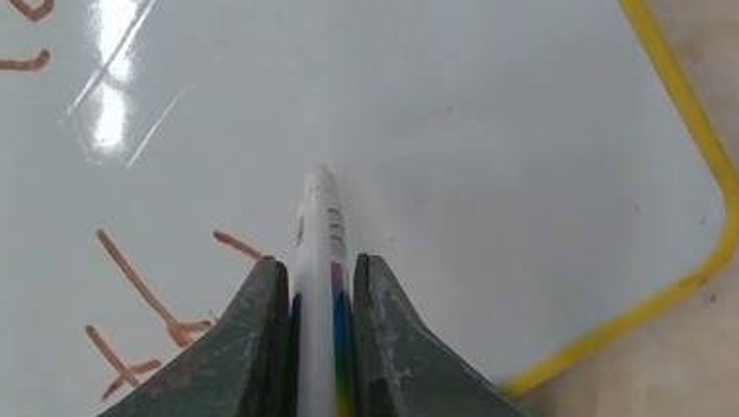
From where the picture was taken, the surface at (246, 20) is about 22 cm away.
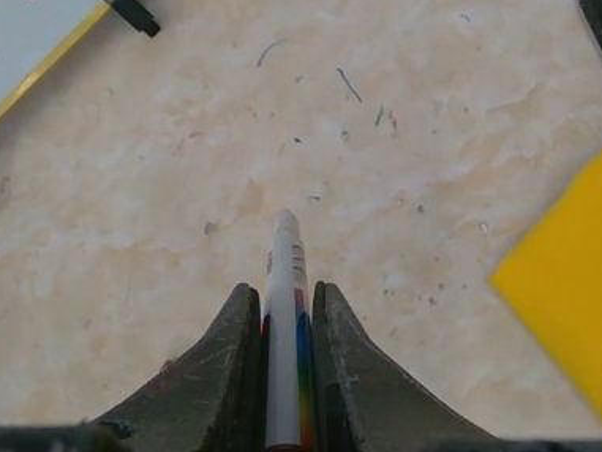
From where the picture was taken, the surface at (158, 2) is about 42 cm away.
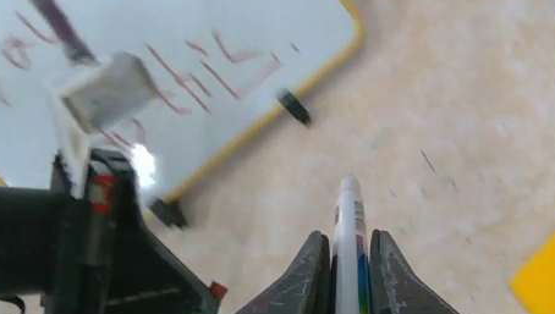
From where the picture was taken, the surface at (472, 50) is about 45 cm away.
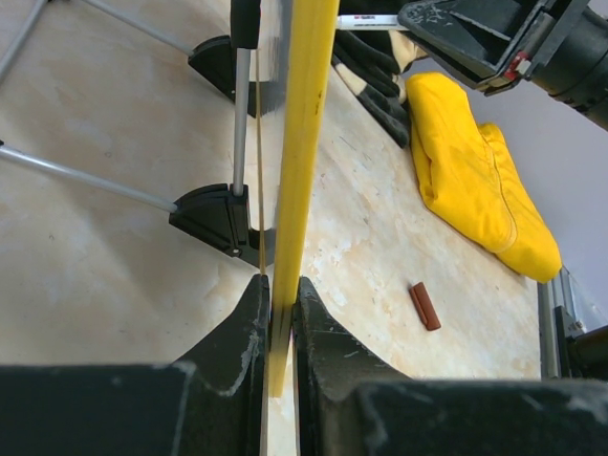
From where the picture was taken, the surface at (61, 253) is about 19 cm away.
